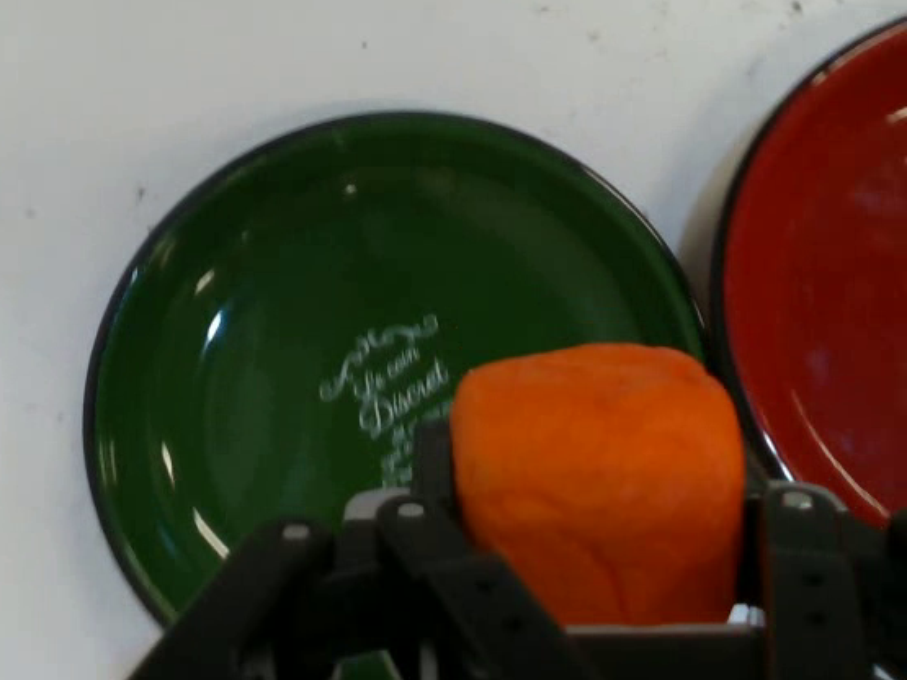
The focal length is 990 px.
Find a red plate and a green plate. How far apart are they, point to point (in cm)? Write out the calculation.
Red plate: at (827, 267), depth ≈ 37.4 cm
Green plate: at (254, 396), depth ≈ 37.9 cm
Difference in the image plane ≈ 22.2 cm
Depth difference = 37.9 - 37.4 = 0.5 cm
Distance = √(difference in the image plane² + depth difference²) = √(22.2² + 0.5²) = 22.2 cm
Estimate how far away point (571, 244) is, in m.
0.38
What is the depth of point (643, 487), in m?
0.14
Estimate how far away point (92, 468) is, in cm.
35.1
